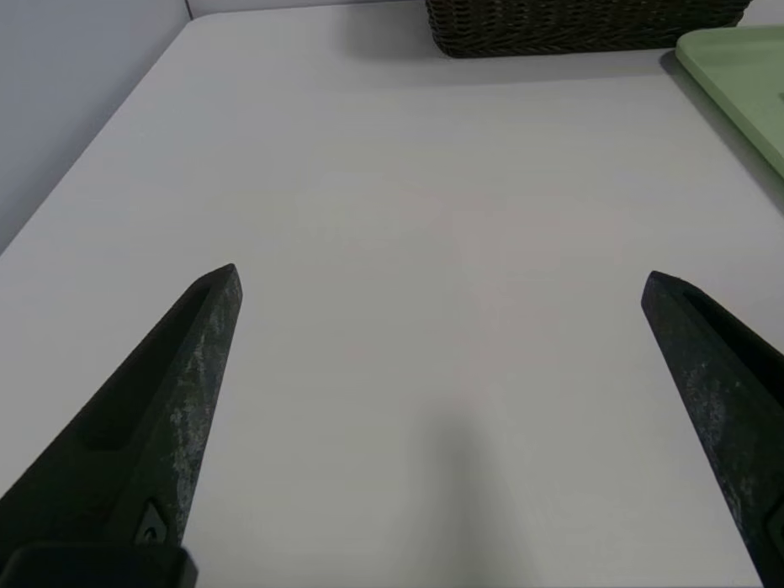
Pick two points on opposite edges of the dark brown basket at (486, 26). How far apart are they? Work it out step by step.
Real size ≈ 22.4 cm
Opposite edges: (431, 26), (723, 26)
Size in the image = 723 - 431 = 292 px
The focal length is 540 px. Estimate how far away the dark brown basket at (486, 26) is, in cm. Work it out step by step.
Depth = focal length * real size / size in the image = 540 * 22.4 / 292 = 41.4 cm
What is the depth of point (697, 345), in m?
0.102
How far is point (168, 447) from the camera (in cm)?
8.3
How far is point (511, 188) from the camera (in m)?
0.307
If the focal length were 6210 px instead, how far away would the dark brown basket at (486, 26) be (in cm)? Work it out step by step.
Depth = focal length * real size / size in the image = 6210 * 22.4 / 292 = 476.4 cm
